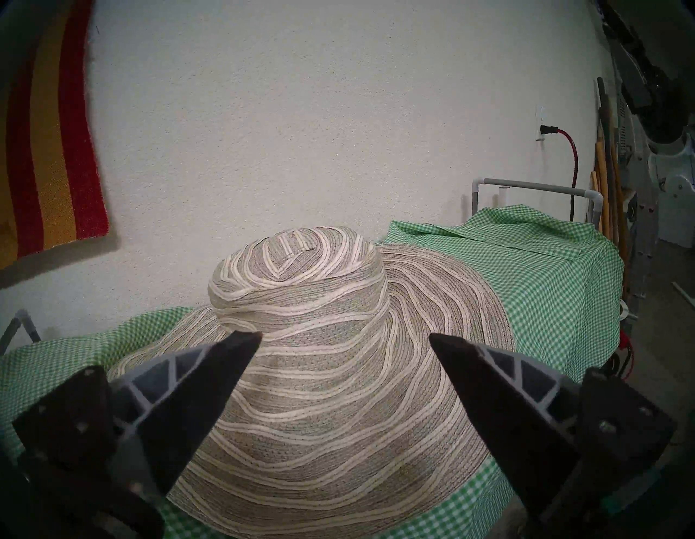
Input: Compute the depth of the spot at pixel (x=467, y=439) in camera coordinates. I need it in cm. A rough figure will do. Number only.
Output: 15
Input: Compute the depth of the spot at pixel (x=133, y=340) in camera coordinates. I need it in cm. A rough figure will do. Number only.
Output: 24
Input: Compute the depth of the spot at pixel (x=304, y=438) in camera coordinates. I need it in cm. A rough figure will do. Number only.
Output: 17
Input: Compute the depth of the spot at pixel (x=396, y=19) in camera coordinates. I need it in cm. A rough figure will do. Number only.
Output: 42
